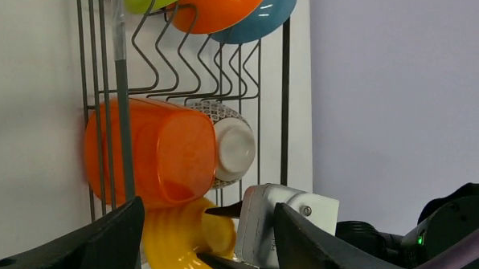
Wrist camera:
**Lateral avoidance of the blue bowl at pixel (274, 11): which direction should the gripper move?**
Left.

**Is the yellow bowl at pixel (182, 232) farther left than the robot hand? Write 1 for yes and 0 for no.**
1

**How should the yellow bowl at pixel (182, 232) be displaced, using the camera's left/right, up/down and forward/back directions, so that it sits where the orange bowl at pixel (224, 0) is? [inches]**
Right: 1.6 inches, up: 8.5 inches, back: 0.9 inches.

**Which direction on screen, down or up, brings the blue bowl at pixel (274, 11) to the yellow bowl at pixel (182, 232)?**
Down.

